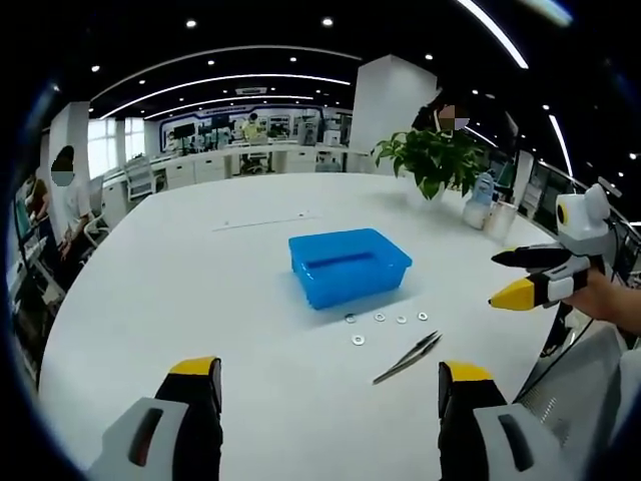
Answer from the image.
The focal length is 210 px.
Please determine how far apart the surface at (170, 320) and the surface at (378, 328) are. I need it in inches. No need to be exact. Around 12in.
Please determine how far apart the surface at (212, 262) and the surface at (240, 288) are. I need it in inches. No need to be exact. Around 4in.
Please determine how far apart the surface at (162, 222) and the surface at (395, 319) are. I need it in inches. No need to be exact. Around 26in.
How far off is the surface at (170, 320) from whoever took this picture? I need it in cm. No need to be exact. Close to 24cm.
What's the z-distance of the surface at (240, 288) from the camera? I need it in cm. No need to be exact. Looks like 31cm.
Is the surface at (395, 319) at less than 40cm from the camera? yes
